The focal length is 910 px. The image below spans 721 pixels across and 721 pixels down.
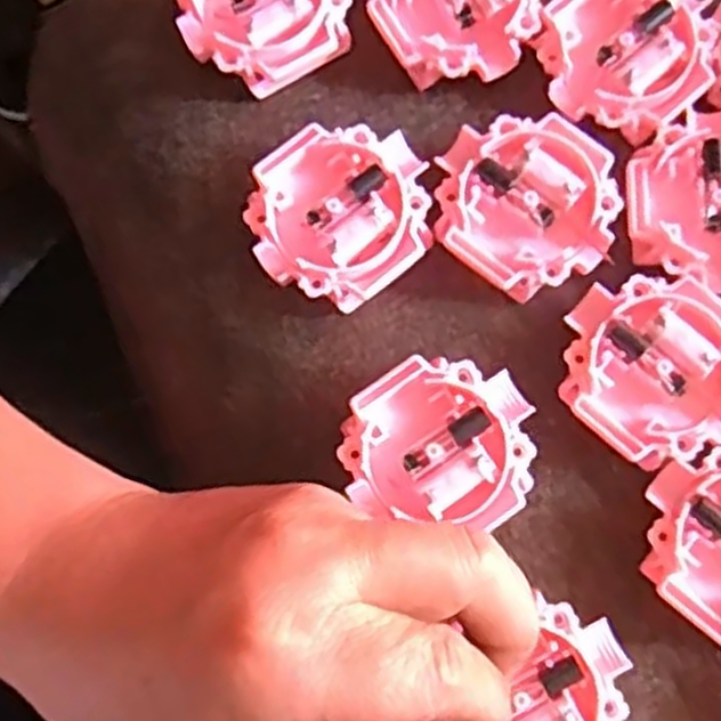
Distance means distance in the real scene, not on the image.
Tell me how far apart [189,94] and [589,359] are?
0.499ft

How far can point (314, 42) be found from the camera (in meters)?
0.286

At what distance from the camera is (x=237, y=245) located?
287 mm

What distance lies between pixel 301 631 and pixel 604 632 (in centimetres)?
9.3

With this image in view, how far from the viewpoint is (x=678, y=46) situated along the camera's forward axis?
0.894 ft

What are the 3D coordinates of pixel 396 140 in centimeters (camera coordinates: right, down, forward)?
(1.1, -6.6, 27.7)

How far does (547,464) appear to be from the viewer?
0.862 feet

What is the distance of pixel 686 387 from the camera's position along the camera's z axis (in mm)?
252

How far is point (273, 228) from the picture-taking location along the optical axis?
27.3cm

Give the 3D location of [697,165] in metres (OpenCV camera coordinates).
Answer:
(0.101, -0.058, 0.266)

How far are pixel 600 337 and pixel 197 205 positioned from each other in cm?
13.2

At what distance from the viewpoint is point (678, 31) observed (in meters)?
0.274

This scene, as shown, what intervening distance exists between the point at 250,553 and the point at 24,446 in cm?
9.2

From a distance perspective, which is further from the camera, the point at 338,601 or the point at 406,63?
the point at 406,63

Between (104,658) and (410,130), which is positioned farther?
(410,130)

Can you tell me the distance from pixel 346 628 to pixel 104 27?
218mm

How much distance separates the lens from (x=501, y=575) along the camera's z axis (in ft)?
0.696

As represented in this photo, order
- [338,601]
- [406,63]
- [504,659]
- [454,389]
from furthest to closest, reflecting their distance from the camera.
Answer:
[406,63], [454,389], [504,659], [338,601]

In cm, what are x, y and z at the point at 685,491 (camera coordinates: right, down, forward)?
(9.1, 3.7, 24.8)

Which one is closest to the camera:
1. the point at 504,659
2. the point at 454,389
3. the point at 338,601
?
the point at 338,601

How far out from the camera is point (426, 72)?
0.284 metres
